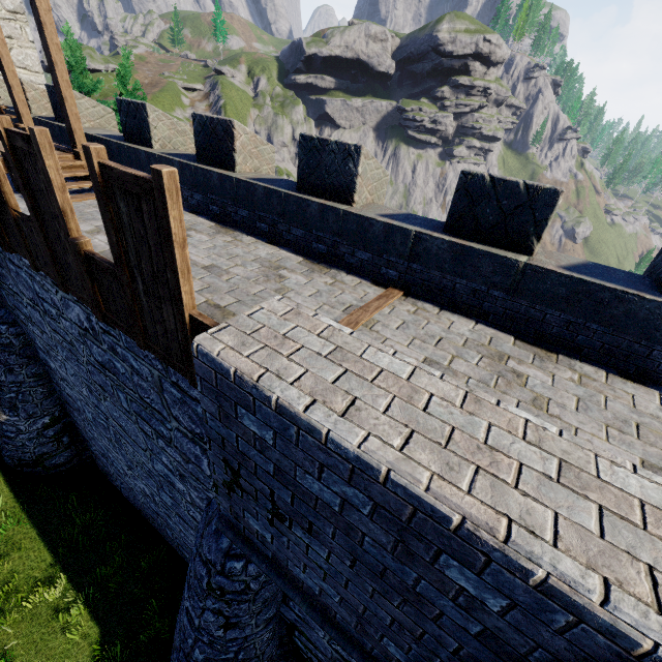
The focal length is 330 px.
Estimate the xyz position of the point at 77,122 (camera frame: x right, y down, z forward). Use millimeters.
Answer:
(-6239, -5121, 8133)

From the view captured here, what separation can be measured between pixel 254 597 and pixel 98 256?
5.19m

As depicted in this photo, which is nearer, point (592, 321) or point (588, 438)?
point (588, 438)

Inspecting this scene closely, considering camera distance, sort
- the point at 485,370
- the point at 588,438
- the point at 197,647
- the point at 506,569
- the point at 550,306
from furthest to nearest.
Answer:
the point at 197,647, the point at 550,306, the point at 485,370, the point at 588,438, the point at 506,569

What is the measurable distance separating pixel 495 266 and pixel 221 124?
6056 mm

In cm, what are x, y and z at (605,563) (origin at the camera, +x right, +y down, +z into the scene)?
(121, 102, 146)

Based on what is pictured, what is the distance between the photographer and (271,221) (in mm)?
6801

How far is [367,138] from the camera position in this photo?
76.4 meters

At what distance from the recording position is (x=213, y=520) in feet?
16.3

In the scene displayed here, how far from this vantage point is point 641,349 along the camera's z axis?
4.24 m

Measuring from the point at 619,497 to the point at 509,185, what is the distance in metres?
4.10

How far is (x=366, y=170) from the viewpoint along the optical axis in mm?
5742

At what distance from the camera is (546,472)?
1.81m

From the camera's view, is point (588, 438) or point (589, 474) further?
point (588, 438)

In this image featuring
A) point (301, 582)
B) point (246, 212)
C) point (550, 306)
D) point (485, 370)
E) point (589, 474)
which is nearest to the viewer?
point (589, 474)

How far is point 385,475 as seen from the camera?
176 cm

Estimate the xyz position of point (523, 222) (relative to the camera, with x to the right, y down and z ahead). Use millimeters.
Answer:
(2684, -1504, 4605)

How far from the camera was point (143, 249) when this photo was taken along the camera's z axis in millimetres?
3121

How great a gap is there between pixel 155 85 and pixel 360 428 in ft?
269

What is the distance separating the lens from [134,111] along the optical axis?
322 inches

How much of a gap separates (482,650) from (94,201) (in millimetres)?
10012

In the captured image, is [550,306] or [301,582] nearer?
[301,582]

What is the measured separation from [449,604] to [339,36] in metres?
93.1
